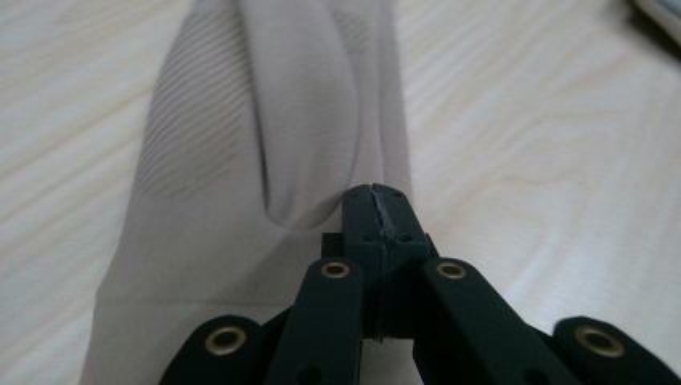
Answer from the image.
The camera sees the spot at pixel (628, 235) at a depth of 12.7 cm.
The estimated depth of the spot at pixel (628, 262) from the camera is 12.3 cm.
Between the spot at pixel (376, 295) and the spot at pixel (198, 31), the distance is 12.2 cm.
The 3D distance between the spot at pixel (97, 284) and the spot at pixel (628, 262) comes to 17.5 cm.
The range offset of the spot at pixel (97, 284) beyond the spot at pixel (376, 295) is 2.3 cm.
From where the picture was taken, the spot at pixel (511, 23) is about 16.4 cm away.
